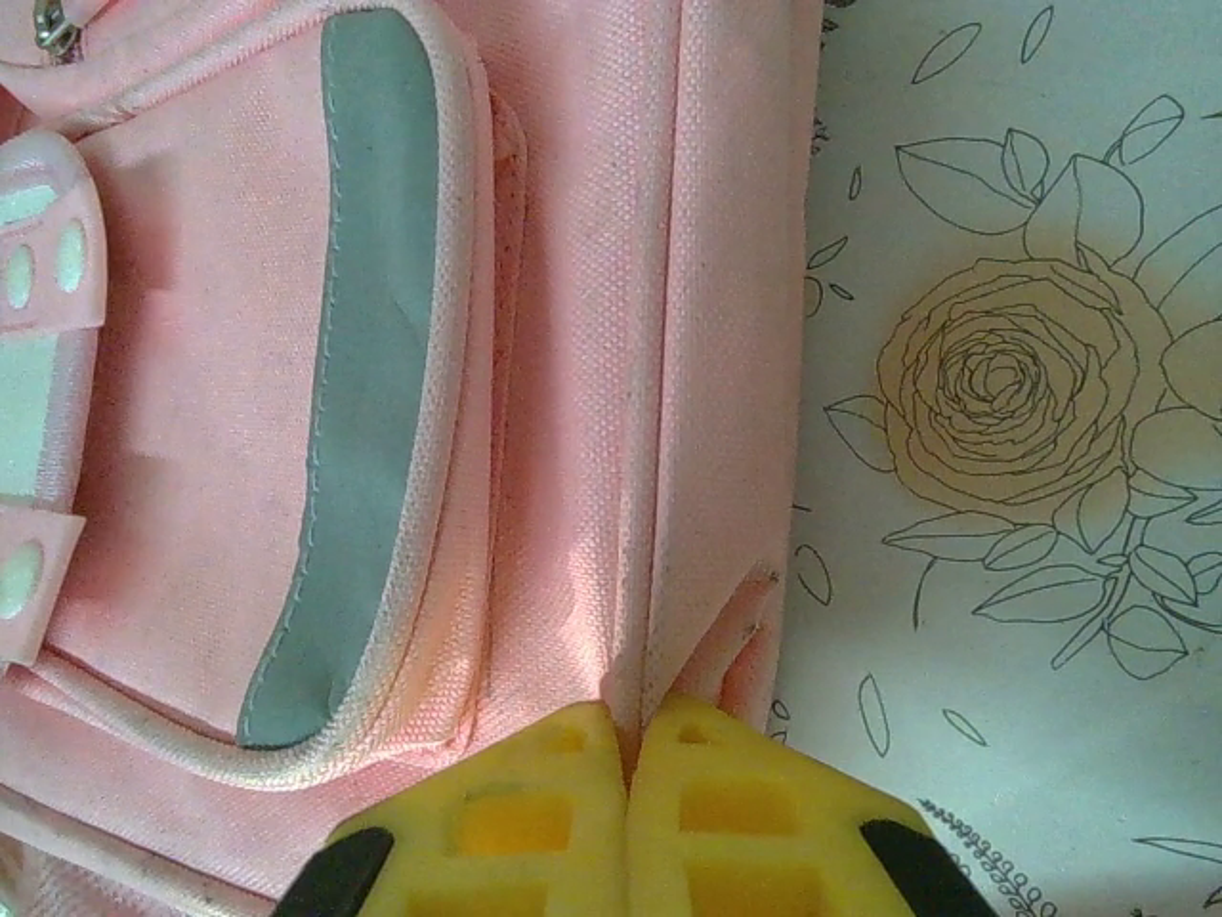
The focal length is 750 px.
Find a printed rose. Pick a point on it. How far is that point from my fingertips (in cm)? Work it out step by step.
Where the fingertips would meet: at (626, 742), depth ~ 9.3 cm
Printed rose: at (1020, 373), depth ~ 11.4 cm
Forward = object depth - fingertip depth = 11.4 - 9.3 = 2.1 cm
Right of the fingertips ~ 6.1 cm
Down from the fingertips ~ -4.9 cm
Distance = sqrt(forward**2 + right**2 + down**2) = sqrt(2.1**2 + 6.1**2 + (-4.9)**2) = 8.1 cm
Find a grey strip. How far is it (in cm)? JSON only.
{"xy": [379, 96], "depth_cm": 9.8}
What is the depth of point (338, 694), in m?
0.094
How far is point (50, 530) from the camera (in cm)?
13.5
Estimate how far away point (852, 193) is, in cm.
13.2
